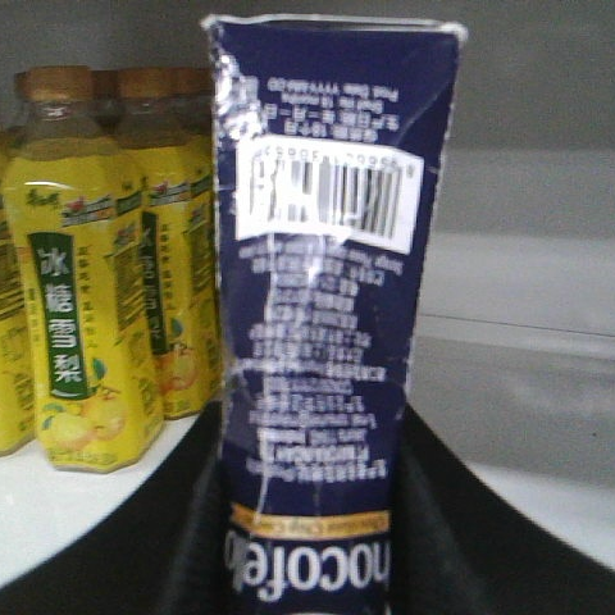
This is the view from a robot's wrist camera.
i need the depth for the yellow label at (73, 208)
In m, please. 0.31 m
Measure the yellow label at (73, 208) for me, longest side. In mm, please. 171 mm
